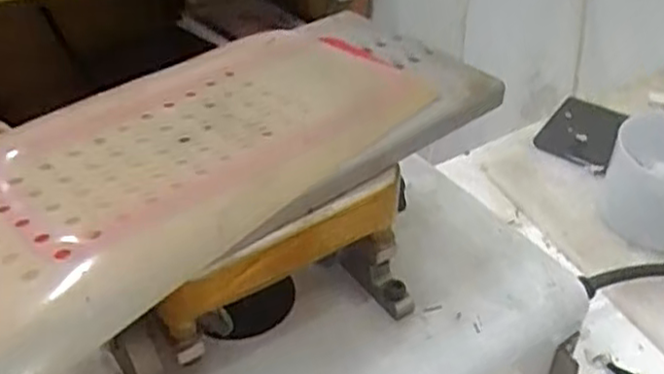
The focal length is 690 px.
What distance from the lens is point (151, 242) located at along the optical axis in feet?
0.526

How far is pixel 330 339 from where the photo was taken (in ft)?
0.734

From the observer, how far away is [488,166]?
0.434 metres

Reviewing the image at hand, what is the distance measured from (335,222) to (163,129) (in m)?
0.056

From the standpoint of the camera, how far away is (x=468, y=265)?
0.817 feet

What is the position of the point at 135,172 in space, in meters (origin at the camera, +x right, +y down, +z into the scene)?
(-0.050, -0.004, 0.179)

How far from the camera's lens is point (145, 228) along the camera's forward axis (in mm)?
165

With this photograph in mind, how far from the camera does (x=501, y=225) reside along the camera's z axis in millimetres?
270

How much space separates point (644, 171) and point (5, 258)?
32.4 cm

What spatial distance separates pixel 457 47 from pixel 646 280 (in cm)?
52.5

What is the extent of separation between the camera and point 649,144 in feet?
1.208

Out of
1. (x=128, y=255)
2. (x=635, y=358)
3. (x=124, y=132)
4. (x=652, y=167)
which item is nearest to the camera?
(x=128, y=255)

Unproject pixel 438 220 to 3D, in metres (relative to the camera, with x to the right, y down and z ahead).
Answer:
(0.042, 0.013, 0.270)

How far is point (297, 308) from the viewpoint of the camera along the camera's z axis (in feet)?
0.754

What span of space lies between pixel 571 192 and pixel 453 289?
0.197m

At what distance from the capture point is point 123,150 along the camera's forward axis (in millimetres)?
182

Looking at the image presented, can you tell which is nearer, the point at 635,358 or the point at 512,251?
the point at 512,251

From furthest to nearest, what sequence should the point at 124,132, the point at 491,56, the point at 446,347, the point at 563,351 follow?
the point at 491,56
the point at 563,351
the point at 446,347
the point at 124,132

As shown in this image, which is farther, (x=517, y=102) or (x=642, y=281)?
(x=517, y=102)

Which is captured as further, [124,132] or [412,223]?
[412,223]

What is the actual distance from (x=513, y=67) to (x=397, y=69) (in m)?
0.705

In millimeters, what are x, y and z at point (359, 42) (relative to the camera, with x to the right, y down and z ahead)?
(9, -50, 241)

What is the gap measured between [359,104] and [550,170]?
251mm
